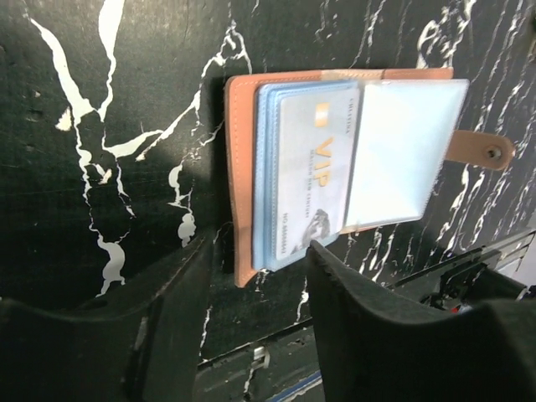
Does the end effector need a leftward or rightward shift to align with the pale blue credit card located at 314,176?
Right
From the wrist camera view, how far is the card holder located at 244,167 from the fingertips? In cm, please.
4 cm
In the direction the gripper is pointing, how far off is the pale blue credit card located at 314,176? In cm, please.
4 cm
